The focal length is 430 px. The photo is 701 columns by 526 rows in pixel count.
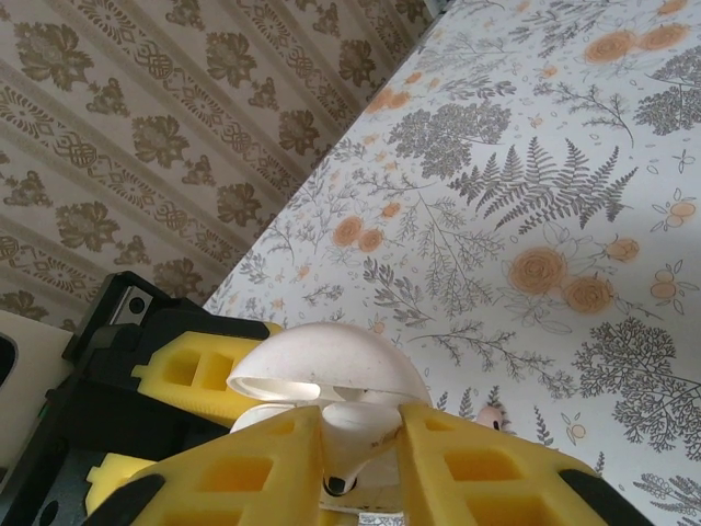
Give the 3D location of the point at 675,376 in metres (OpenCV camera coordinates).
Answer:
(0.181, 0.064, 0.238)

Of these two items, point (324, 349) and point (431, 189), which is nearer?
point (324, 349)

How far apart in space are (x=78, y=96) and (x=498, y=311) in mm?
507

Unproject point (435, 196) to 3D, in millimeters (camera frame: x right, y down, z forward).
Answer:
(81, -65, 425)

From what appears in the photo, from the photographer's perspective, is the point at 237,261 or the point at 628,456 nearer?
the point at 628,456

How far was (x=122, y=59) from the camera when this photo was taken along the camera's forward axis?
494mm

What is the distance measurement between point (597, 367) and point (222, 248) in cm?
52.5

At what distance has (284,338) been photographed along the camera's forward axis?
0.098m

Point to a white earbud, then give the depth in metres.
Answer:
[357,438], 0.084 metres

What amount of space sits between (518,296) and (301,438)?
27.7cm

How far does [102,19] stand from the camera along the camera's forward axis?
0.471 m

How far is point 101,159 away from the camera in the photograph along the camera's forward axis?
518 mm

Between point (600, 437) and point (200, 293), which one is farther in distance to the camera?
point (200, 293)

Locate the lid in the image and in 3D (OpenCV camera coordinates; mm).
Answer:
(330, 367), at (-5, 22, 91)

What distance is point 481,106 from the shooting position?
0.454 meters

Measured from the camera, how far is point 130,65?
19.69 inches

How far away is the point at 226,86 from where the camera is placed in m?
0.566

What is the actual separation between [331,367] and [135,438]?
86 millimetres

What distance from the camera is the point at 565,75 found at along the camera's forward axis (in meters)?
0.407
